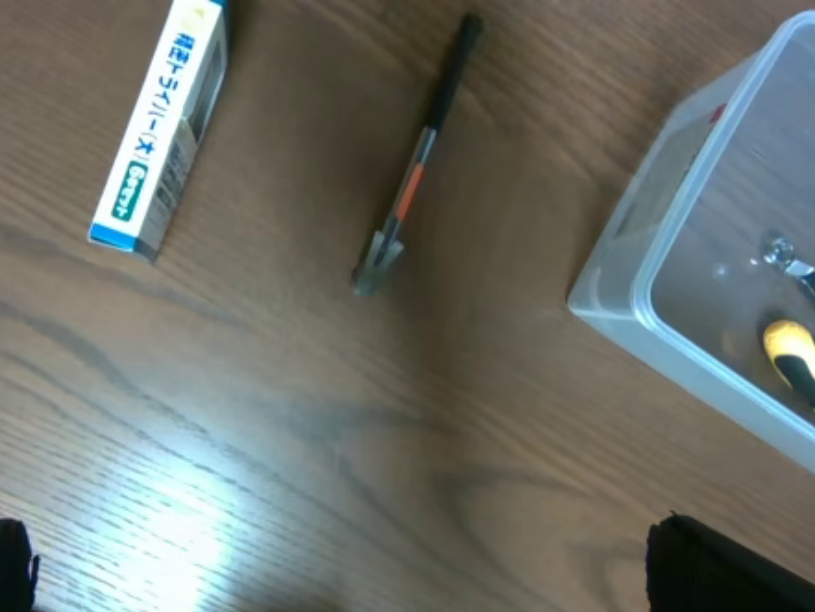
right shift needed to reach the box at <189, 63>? no
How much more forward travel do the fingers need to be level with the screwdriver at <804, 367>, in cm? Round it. 27 cm
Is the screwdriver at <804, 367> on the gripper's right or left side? right
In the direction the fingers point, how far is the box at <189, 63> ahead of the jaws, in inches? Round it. 9 in
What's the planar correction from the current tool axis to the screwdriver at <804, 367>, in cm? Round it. 29 cm to the right; 12 cm down
